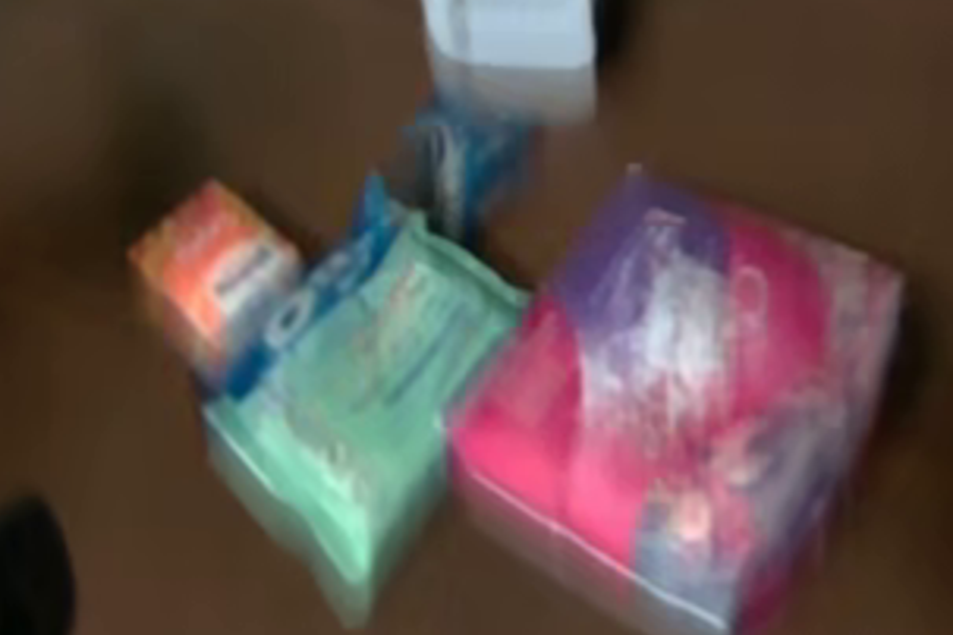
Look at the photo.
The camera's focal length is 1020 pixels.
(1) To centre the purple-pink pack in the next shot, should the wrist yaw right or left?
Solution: Right.
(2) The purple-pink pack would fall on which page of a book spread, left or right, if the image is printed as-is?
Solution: Right.
